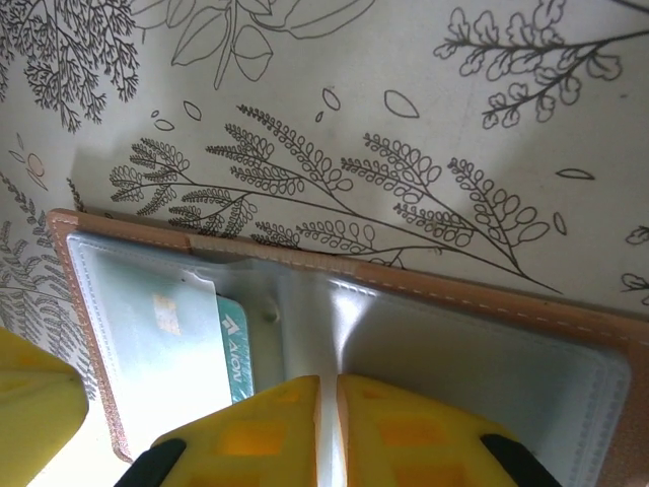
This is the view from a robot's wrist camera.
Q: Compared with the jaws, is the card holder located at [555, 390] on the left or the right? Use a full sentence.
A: The card holder located at [555, 390] is positioned to the gripper's right.
